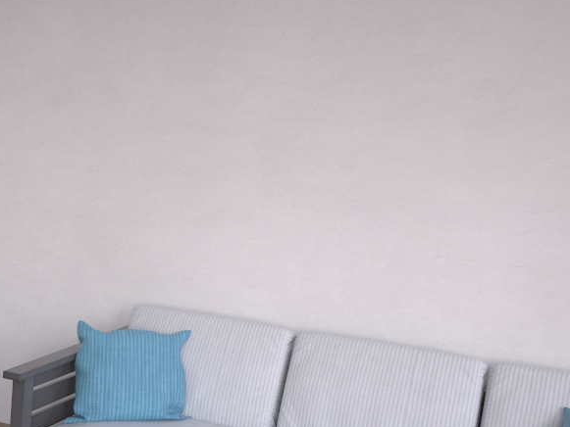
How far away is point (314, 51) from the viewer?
326 cm

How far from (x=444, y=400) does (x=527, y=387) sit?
10.1 inches

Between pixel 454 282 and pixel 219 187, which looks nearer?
pixel 454 282

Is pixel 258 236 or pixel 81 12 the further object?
pixel 81 12

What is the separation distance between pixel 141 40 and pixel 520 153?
1.53 metres

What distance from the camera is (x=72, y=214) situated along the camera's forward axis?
363 cm

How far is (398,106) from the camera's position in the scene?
315 cm

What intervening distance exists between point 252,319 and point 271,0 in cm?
121

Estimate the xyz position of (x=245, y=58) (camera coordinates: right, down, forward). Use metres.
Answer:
(-0.15, -0.59, 3.35)

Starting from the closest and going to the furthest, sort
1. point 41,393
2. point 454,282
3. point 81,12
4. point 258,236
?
point 41,393 → point 454,282 → point 258,236 → point 81,12

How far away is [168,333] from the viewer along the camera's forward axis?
3.21m

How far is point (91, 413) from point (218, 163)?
1088 mm

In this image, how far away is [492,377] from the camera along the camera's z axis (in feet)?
9.36

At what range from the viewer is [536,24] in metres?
3.00

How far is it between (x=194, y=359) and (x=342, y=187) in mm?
832

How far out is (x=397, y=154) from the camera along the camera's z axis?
124 inches

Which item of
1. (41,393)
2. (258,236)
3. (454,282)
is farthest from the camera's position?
(258,236)

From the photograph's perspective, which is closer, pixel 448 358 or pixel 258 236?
pixel 448 358

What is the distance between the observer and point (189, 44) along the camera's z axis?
3435mm

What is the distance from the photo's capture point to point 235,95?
11.1 ft

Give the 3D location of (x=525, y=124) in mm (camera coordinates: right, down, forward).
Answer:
(797, -293, 3008)

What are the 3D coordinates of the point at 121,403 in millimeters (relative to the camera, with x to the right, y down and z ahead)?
(-560, 654, 2917)

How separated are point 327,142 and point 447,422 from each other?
109 cm
